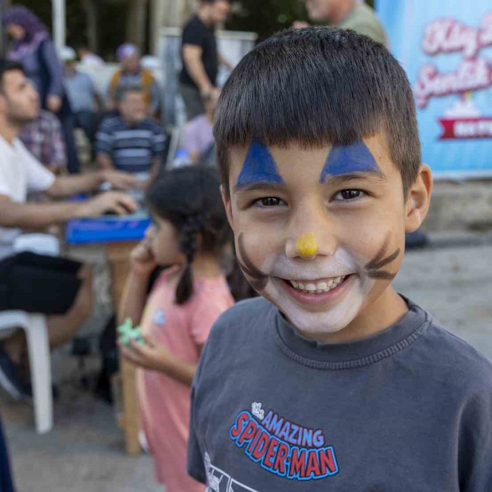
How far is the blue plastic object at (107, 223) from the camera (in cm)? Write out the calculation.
Opposite edges: (65, 238), (150, 222)
Real size ≈ 39.9 cm
Size in pixels = √((150 − 65)² + (238 − 222)²) = 86 px
Focal length ≈ 650 px
Distance = focal length × real size / size in pixels = 650 × 39.9 / 86 = 301.6 cm
